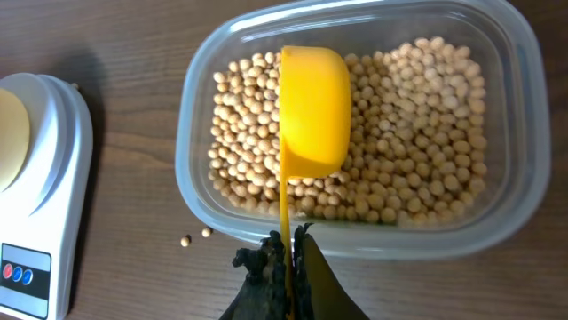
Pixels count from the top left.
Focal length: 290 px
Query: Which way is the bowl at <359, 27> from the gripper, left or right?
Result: Right
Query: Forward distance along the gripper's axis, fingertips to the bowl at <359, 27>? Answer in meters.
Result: 0.09 m
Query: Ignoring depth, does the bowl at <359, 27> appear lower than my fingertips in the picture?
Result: No
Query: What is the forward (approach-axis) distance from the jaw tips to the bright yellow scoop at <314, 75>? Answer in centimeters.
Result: 5 cm
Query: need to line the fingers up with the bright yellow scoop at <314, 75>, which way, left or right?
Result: Right
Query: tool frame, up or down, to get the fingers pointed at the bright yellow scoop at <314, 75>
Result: Up
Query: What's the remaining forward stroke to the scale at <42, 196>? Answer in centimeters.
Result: 13 cm
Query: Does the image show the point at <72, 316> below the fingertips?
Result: Yes
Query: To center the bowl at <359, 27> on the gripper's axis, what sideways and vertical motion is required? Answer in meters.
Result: Right: 0.04 m, up: 0.07 m
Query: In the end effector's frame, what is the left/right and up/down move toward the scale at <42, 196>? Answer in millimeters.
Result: Left: 202 mm, down: 58 mm
